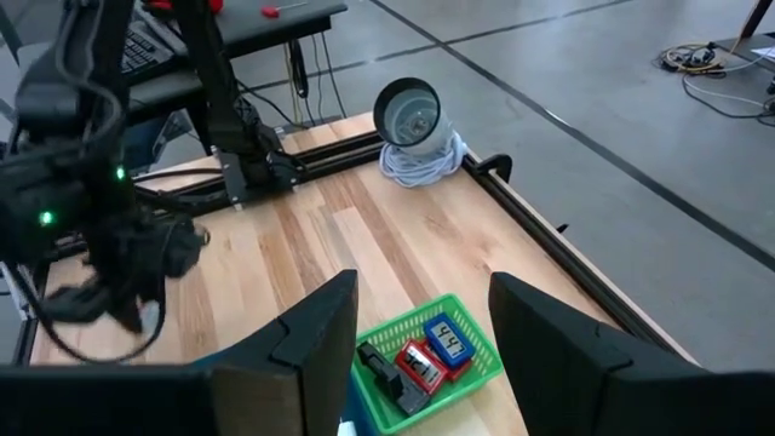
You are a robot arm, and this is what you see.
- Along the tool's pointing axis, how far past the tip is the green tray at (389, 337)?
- approx. 0.306 meters
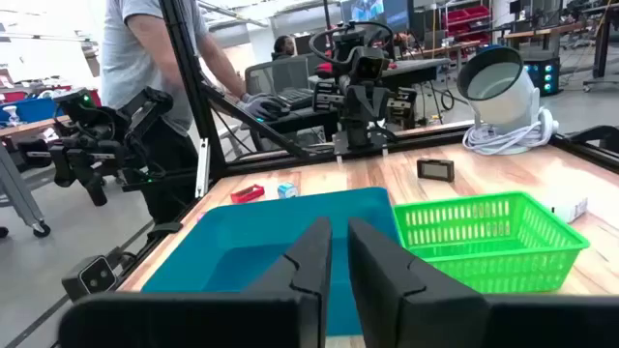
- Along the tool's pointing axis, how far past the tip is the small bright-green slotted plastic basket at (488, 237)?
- approx. 0.231 meters
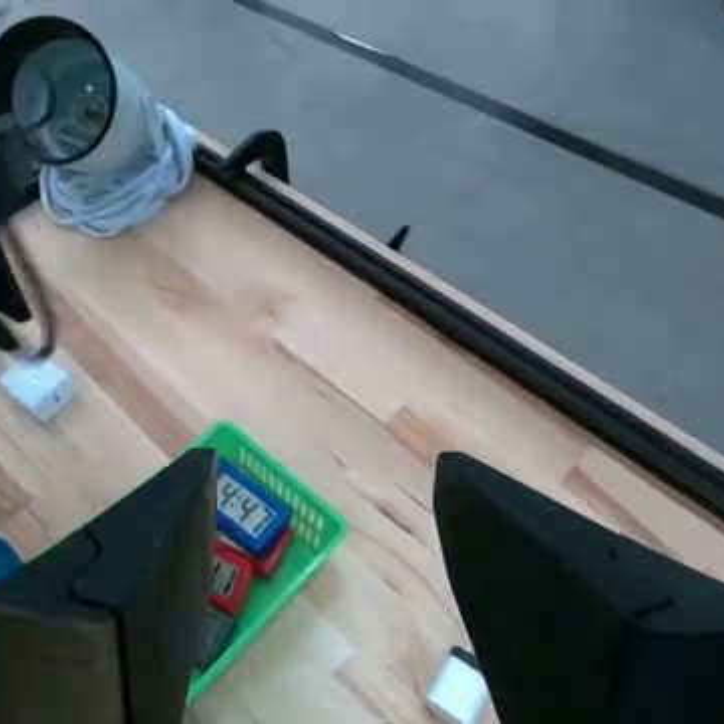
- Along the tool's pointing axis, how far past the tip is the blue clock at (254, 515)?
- approx. 0.268 meters
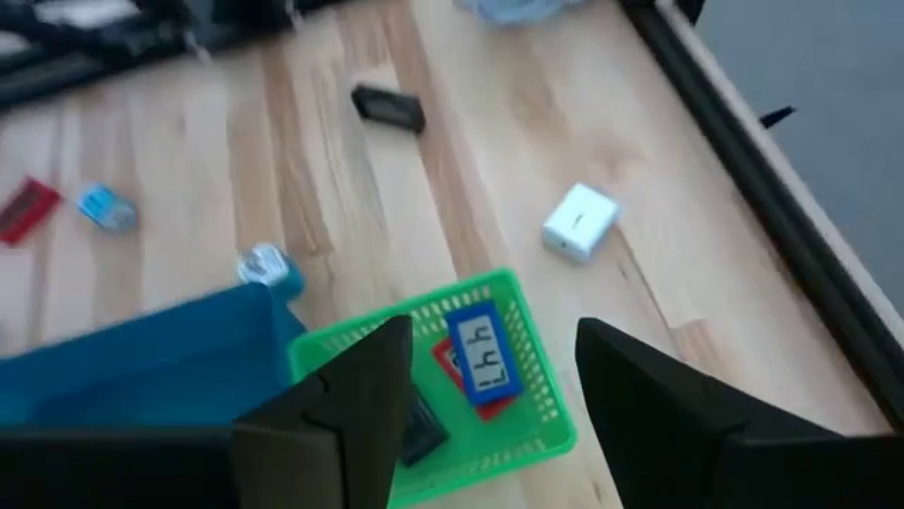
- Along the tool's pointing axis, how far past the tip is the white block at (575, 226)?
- approx. 0.222 meters
